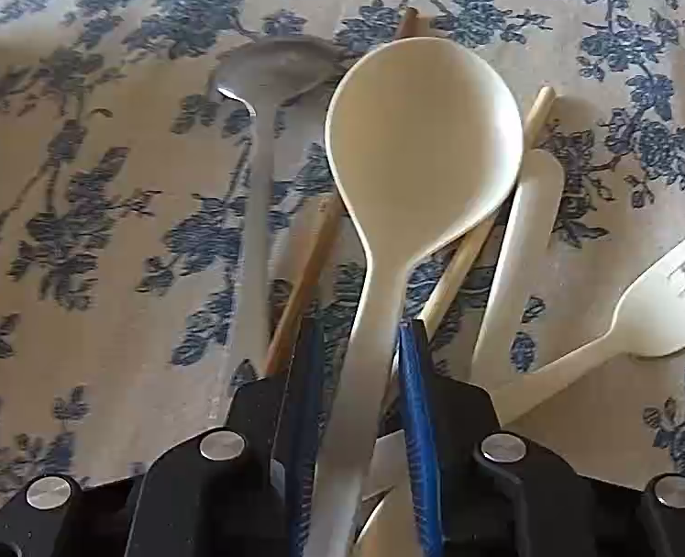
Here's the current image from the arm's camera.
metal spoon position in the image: [262, 95]
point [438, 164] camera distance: 15.0 cm.
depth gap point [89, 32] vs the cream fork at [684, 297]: 8.4 cm.
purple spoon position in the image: Not found.
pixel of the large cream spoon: [418, 150]
